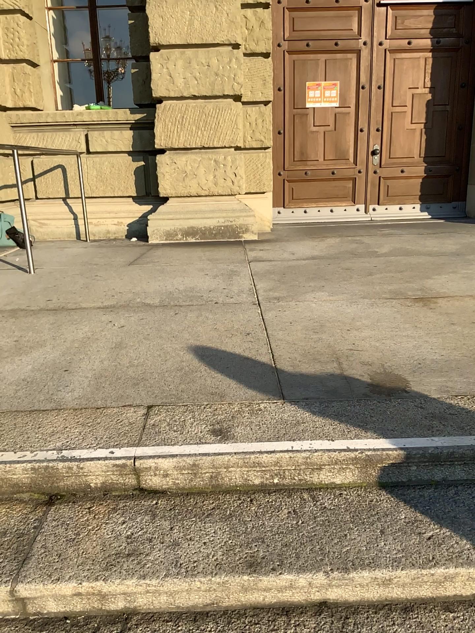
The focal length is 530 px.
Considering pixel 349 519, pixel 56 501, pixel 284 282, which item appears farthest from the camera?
pixel 284 282

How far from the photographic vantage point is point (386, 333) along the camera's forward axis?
2.56 meters

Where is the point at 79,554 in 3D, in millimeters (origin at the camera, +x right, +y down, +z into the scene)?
(-403, 627, 1347)

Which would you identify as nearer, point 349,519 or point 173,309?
point 349,519

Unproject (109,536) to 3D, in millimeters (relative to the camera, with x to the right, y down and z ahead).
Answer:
(-342, 608, 1407)

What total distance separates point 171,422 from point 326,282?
7.10 feet

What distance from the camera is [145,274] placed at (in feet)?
13.2

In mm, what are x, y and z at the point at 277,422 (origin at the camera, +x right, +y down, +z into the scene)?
(132, 369, 1713)

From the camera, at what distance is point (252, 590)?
4.21 ft

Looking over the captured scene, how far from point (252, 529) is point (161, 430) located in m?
0.44

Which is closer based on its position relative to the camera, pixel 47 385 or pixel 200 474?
pixel 200 474

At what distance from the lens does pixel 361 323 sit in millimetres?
2727

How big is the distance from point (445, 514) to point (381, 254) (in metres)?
3.20

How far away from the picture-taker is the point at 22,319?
2.99 metres

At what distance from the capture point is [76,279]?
155 inches

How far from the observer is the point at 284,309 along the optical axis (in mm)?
3039

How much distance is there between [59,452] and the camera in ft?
5.19

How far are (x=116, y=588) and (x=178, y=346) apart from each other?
1.32 m

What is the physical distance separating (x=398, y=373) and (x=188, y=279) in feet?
6.72

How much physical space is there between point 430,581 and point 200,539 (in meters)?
0.59

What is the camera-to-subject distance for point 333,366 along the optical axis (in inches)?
86.5

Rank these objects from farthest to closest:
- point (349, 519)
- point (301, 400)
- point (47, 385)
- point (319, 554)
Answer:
point (47, 385) → point (301, 400) → point (349, 519) → point (319, 554)

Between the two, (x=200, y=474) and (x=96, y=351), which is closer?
(x=200, y=474)
